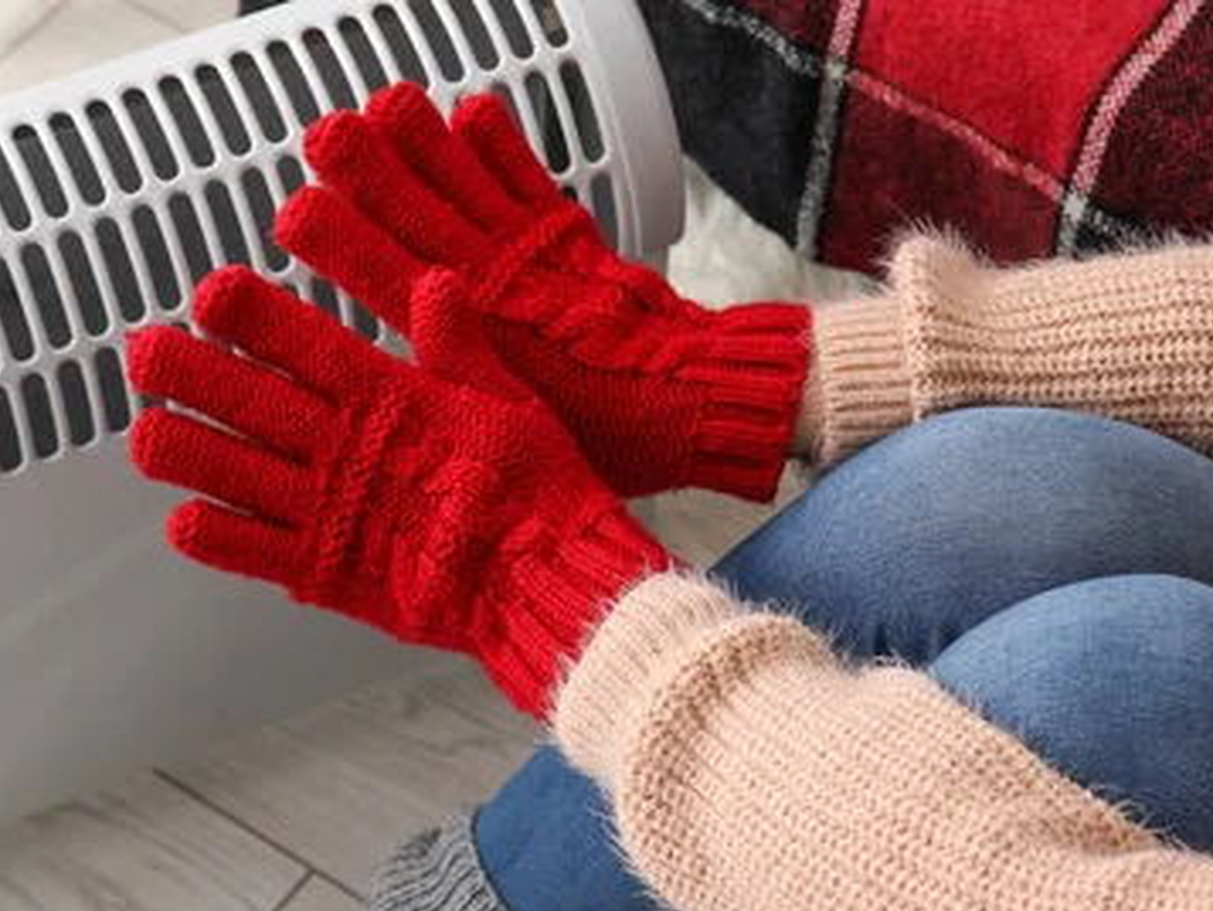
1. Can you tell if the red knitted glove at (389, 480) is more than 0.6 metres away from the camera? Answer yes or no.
yes
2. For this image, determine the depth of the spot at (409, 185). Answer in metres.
1.363 metres
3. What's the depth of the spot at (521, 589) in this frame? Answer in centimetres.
131.0 centimetres
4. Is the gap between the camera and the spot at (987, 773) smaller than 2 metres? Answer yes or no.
yes
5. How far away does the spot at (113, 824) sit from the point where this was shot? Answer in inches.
69.4 inches
